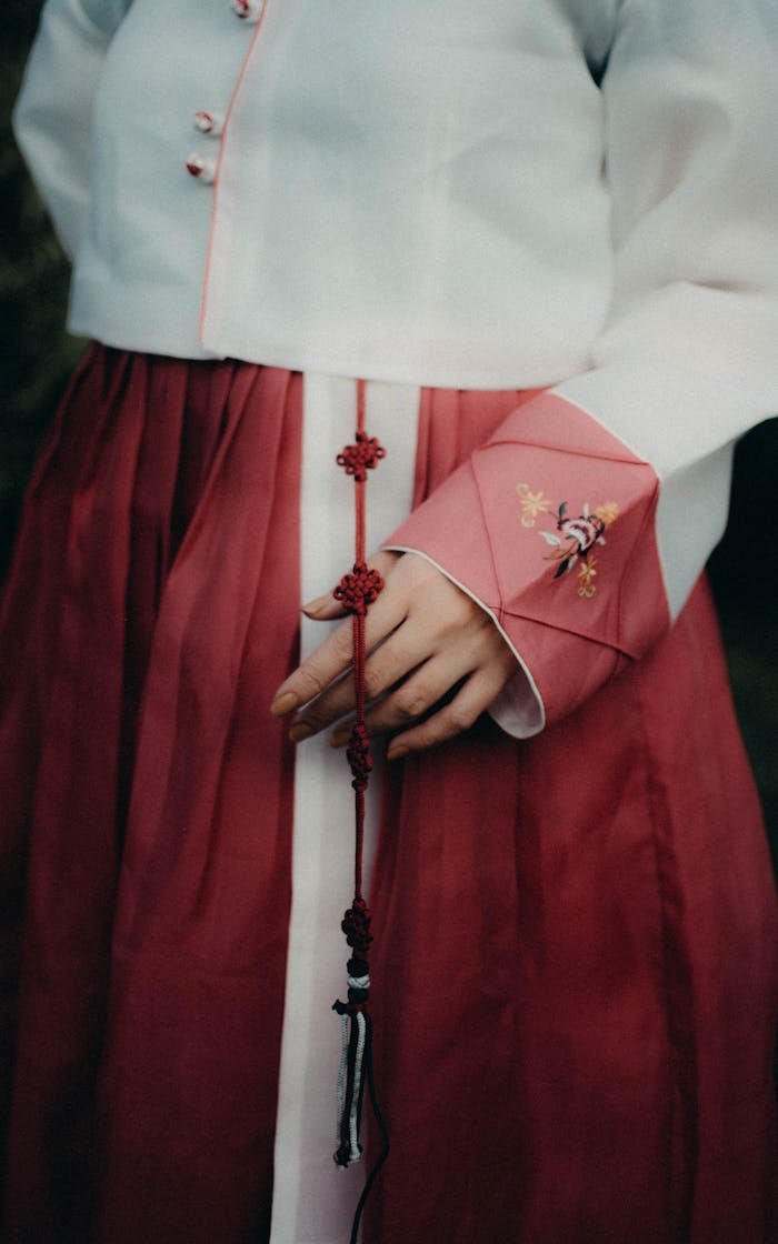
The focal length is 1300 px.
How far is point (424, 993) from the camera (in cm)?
73.6
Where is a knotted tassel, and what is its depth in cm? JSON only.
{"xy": [352, 1037], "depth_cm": 70.6}
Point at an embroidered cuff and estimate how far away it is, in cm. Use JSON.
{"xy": [551, 551], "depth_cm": 69.8}
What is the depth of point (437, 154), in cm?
73.4
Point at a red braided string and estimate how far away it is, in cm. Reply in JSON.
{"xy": [359, 773], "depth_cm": 70.9}
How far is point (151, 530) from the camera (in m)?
0.799
